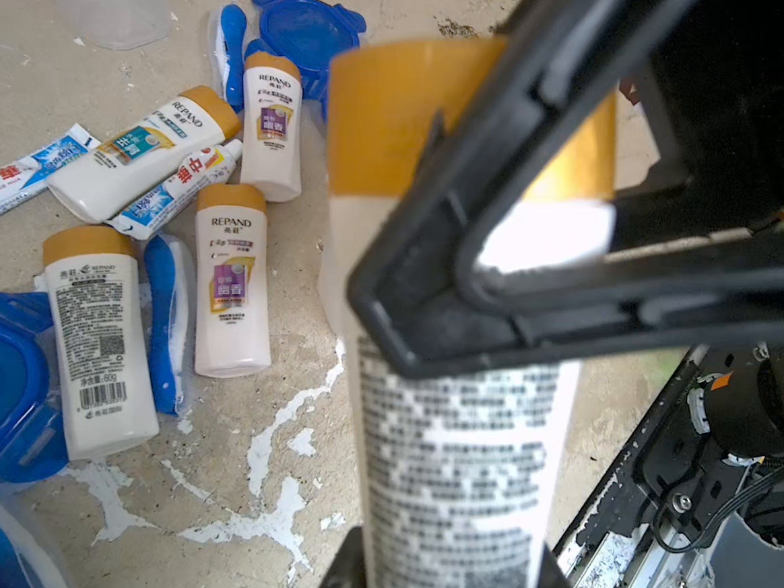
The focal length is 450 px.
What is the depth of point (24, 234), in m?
0.267
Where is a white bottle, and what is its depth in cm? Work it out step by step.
Position in the image: (91, 268)
Endpoints: (85, 226), (114, 452)
Apparent size = sqrt((114 - 85)^2 + (452 - 226)^2) = 228 px
True size ≈ 12.0 cm
Distance from the camera = focal length * true size / apparent size = 450 * 12.0 / 228 = 23.7 cm
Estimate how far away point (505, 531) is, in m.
0.066
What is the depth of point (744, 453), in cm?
35.8
